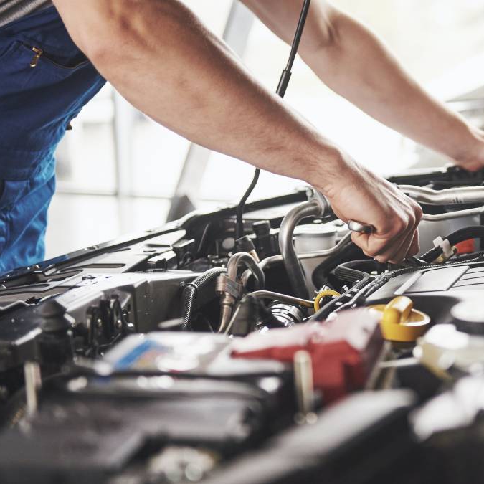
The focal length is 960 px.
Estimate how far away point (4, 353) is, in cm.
103.4
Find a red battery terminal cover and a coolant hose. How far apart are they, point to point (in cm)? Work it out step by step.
Red battery terminal cover: at (327, 350), depth ≈ 93.2 cm
Coolant hose: at (287, 242), depth ≈ 136.8 cm
Gap across the image ≈ 13.1 cm
Depth gap = 136.8 - 93.2 = 43.6 cm
Straight-line distance = √(gap across the image² + depth gap²) = √(13.1² + 43.6²) = 45.5 cm
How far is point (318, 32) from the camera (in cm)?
187.7
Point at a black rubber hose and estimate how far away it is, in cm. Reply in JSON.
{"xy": [482, 234], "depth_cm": 151.0}
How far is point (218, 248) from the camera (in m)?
1.606
